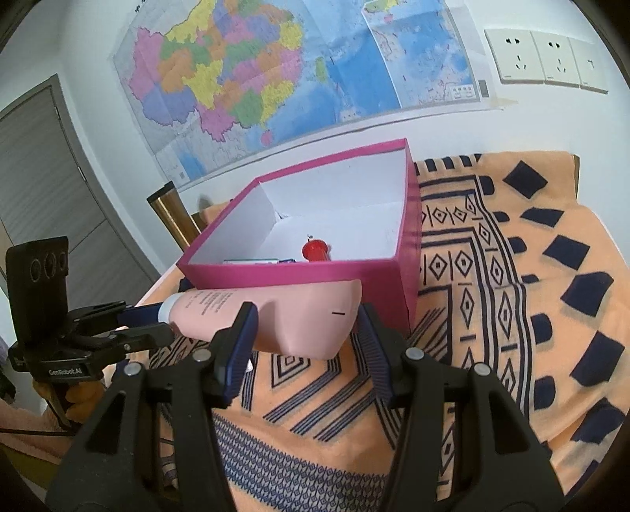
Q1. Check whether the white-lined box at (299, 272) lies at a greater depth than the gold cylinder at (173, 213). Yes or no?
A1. No.

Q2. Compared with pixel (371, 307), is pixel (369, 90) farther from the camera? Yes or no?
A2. Yes.

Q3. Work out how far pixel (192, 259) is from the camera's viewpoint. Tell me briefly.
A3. Looks like 325 millimetres.

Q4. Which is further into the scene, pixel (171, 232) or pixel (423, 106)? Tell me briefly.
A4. That's pixel (171, 232).

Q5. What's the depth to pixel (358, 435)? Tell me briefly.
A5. Pixel (358, 435) sits about 146 millimetres away.

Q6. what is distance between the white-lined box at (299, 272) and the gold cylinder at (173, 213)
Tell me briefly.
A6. Just about 479 millimetres.

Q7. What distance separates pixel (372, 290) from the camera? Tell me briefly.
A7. About 174 millimetres.

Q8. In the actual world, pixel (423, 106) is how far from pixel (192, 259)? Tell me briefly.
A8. Approximately 417 millimetres.

